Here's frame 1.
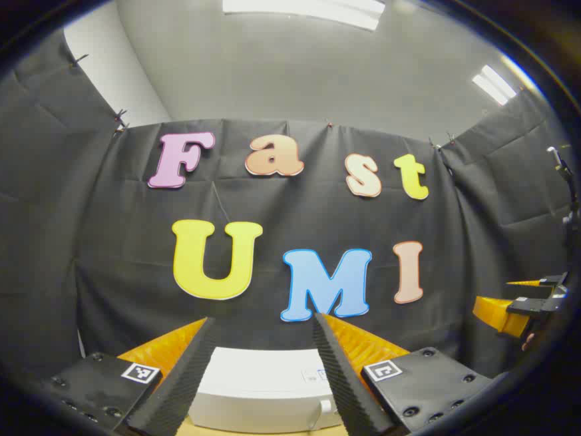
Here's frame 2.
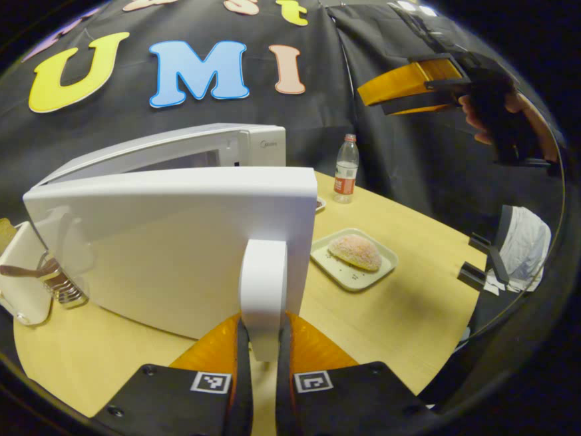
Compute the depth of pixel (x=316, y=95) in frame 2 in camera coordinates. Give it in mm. 841 mm
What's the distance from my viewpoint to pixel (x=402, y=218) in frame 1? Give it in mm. 911 mm
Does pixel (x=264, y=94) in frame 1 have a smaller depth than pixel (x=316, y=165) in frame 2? No
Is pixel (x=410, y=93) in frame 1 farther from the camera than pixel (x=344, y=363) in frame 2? Yes
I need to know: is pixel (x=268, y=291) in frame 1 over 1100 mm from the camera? No
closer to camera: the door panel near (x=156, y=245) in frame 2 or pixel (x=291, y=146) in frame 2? The door panel near (x=156, y=245) in frame 2
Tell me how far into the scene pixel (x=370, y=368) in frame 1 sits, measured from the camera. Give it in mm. 63 mm
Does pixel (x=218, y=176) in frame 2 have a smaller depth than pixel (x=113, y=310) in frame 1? Yes
